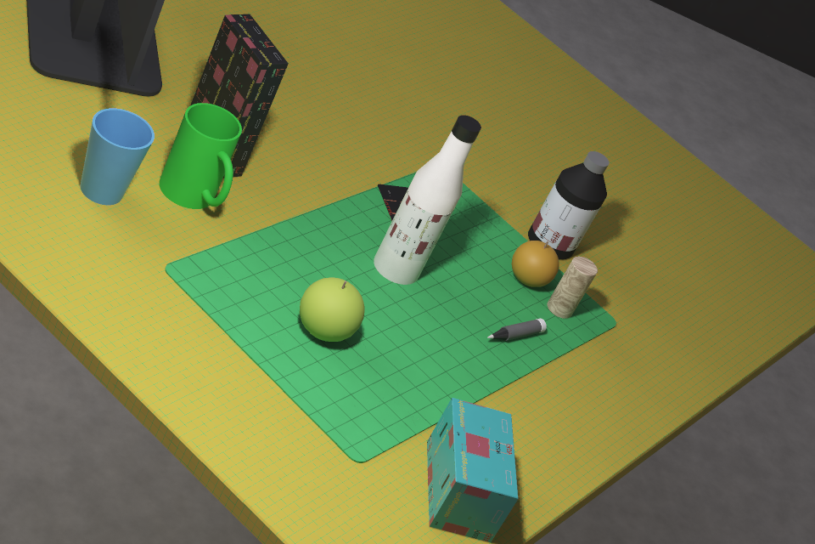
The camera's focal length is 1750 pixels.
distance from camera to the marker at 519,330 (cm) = 214
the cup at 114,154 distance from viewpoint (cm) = 198
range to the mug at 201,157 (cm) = 205
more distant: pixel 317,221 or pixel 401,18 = pixel 401,18
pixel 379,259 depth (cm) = 214
